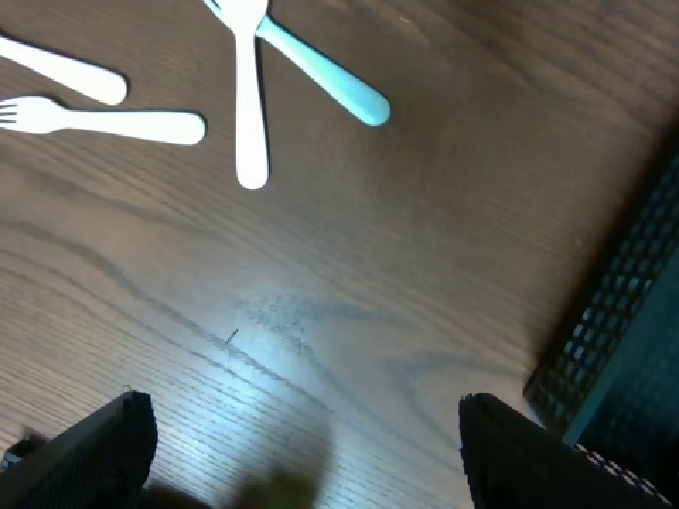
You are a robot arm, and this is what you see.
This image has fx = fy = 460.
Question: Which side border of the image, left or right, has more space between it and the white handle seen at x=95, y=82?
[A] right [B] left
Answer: [A] right

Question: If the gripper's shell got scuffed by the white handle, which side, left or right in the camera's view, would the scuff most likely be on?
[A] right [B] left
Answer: [B] left

